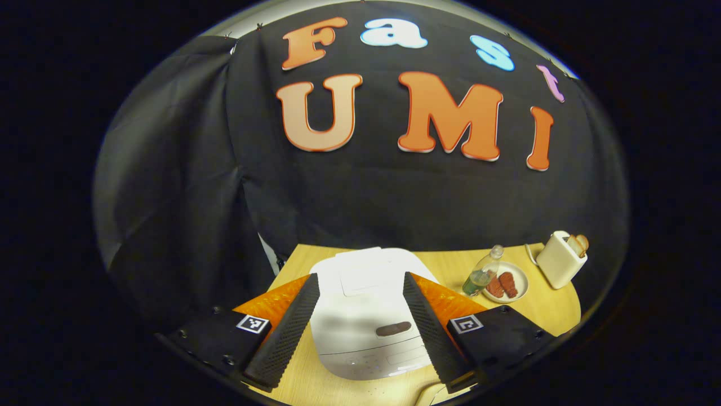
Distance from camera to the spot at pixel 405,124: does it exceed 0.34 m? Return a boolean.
true
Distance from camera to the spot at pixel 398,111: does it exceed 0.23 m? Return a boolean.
true
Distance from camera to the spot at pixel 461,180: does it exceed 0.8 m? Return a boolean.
false
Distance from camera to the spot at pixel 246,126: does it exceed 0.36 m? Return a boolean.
true
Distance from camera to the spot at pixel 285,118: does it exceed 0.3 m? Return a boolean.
true
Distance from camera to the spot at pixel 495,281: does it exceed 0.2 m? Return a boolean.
true
